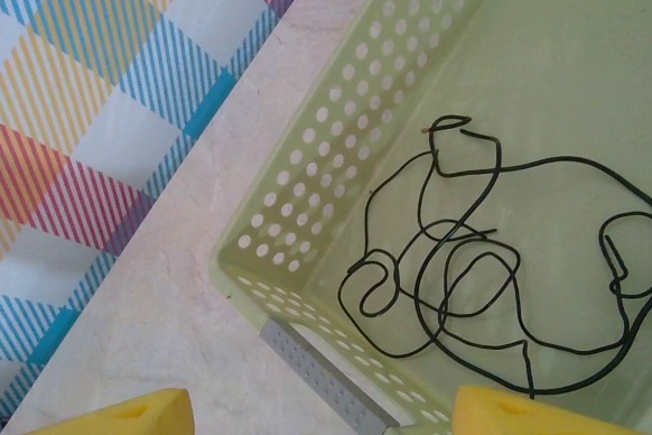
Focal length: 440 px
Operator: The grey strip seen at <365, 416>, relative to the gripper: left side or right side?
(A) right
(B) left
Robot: A
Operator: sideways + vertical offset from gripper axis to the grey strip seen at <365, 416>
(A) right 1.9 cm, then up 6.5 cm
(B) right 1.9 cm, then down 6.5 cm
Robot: B
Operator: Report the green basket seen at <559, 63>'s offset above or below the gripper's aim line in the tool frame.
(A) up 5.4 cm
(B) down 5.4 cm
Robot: A
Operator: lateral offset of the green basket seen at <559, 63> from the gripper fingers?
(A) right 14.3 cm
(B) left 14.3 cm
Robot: A
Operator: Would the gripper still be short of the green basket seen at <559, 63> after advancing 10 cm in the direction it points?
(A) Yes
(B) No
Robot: A
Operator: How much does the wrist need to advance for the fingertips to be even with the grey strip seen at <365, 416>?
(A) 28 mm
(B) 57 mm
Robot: B
